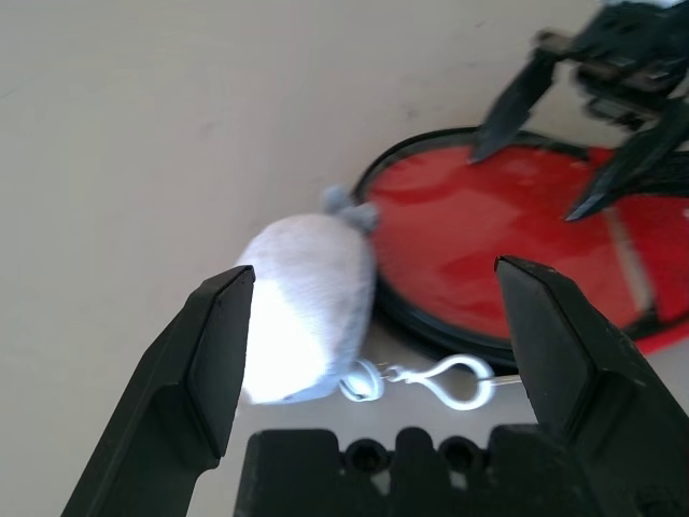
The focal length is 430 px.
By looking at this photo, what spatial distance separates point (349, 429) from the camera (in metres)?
0.191

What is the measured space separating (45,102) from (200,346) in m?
0.417

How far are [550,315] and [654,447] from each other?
3.0 centimetres

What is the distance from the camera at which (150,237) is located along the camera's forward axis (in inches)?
10.76

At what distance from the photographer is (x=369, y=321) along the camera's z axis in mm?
227

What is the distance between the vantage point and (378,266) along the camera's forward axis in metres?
0.239

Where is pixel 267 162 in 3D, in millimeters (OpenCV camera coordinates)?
(-59, -75, 319)

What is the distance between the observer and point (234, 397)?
0.331ft

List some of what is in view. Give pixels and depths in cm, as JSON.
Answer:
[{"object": "case", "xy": [430, 323], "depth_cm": 21.2}, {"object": "pouch", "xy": [308, 308], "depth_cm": 16.9}, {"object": "white clip", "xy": [437, 380], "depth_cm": 20.4}]

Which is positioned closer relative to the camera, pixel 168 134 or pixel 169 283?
pixel 169 283

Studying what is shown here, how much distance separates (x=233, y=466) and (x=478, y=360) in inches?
4.75

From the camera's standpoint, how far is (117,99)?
1.252 feet

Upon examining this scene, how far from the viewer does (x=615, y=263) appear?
231 mm

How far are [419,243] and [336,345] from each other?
0.341ft

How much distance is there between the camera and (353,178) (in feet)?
1.003

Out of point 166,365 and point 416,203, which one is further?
point 416,203

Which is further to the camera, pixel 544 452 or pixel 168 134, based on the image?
pixel 168 134

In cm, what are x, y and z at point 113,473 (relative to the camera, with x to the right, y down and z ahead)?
(-3.4, 3.1, 6.2)
